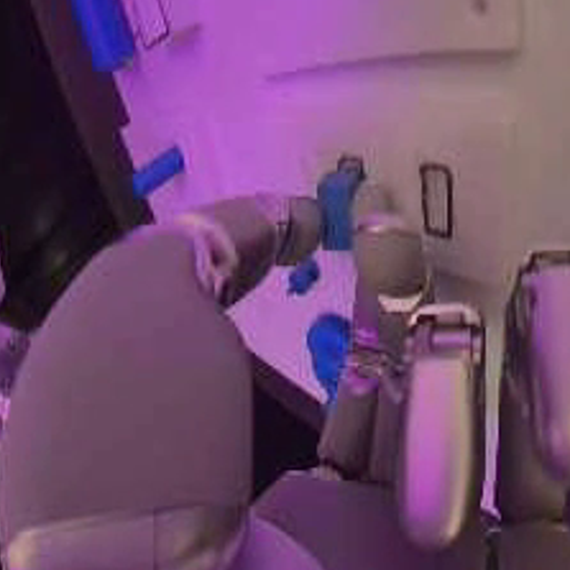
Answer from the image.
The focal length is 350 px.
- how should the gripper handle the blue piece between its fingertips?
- pinch it gently from both sides
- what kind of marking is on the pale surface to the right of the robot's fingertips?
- there's a dark rectangular outline with a lighter middle.
- Is it the spot at pixel column 548, row 177 or the small blue peg near column 338, row 200 that's farther from the camera? Reply in plain English.
- Farther: the small blue peg near column 338, row 200
- How far off is the spot at pixel column 397, row 182 from whoever took this picture? Reply in plain English.
- It's 0.121 m away.
- From this vantage point, how far off is the spot at pixel column 489, row 192? Reply in plain English.
- Roughly 0.098 m.
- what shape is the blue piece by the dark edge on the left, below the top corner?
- a short, straight bar
